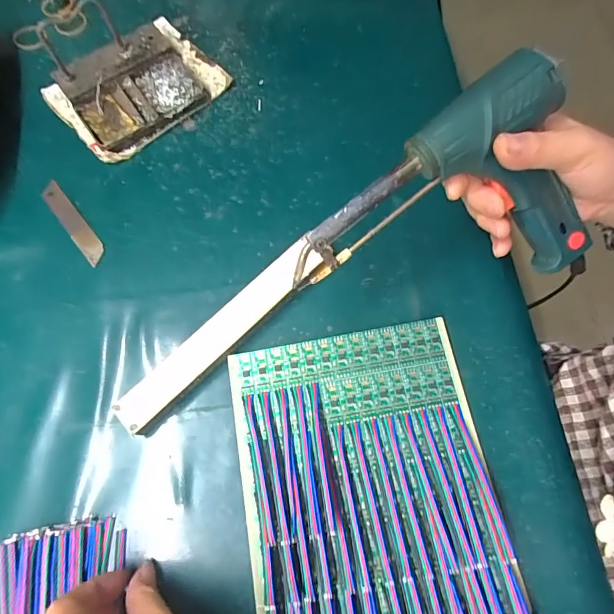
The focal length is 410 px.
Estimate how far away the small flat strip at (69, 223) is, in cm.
35.8
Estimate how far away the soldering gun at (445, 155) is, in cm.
26.4
